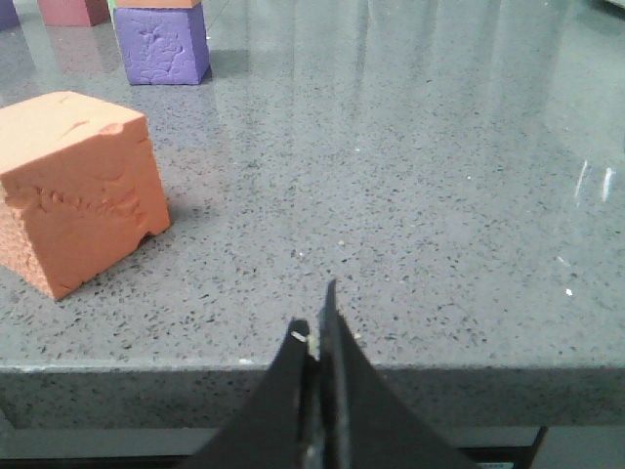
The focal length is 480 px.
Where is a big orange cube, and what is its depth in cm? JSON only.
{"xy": [79, 186], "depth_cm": 18.9}
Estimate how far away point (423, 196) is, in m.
0.26
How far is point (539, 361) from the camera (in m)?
0.17
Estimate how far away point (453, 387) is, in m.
0.17
